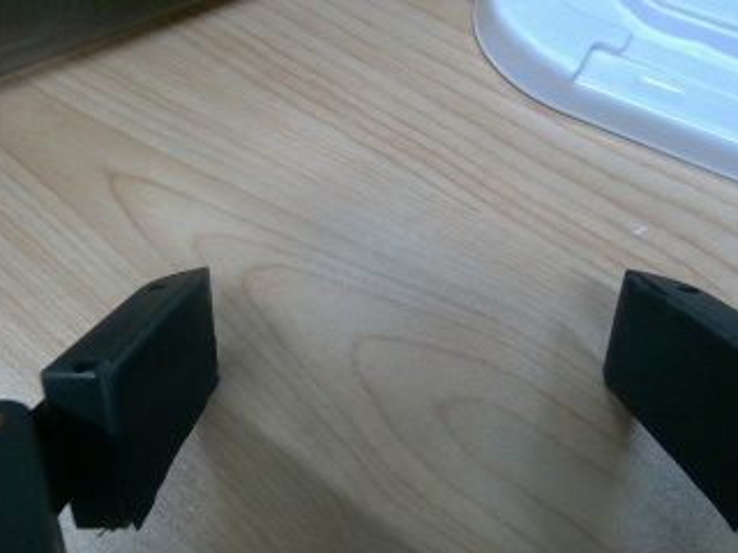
The distance between the camera and the spot at (35, 346) comes out to 10.3 cm.
The distance between the camera and the spot at (312, 178) comes out to 12.4 cm.
The distance between the camera and the spot at (658, 355) comes out to 7.8 cm.
The distance between the camera and the spot at (171, 263) comes out to 11.3 cm.
The distance between the camera and the spot at (229, 362) comes out to 10.2 cm.
